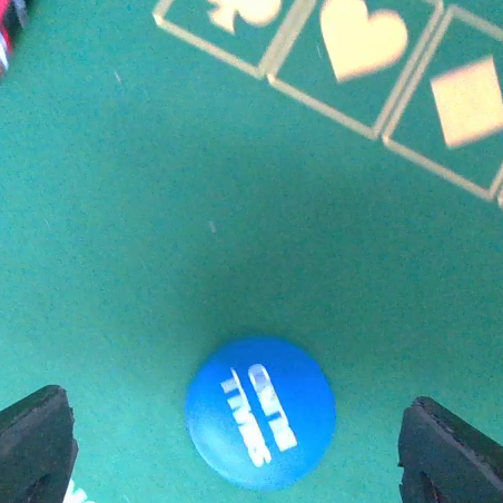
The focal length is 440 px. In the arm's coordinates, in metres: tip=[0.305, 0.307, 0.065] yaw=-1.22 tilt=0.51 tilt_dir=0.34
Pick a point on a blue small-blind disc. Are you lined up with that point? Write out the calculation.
Blue small-blind disc: pixel (260, 414)
Spot straight below the gripper: (240, 375)
Error right in the image ≈ 0.007 m
Error up in the image ≈ -0.012 m
Image right, in the arm's axes = (cos(yaw), sin(yaw)) = (cos(-1.22), sin(-1.22)) = (0.344, -0.939)
Image up, in the arm's axes = (-sin(yaw), cos(yaw)) = (0.939, 0.344)
Move = error right * image right + error up * image up = 0.007 * (0.344, -0.939) + (-0.012) * (0.939, 0.344) = (-0.009, -0.011) m
Target = tip + move = (0.305, 0.307) + (-0.009, -0.011) = (0.296, 0.296) m
Length of the move = sqrt((-0.009)^2 + (-0.011)^2) = 0.014 m
Lined up (within 0.02 m)? 0.014 < 0.02, so yes
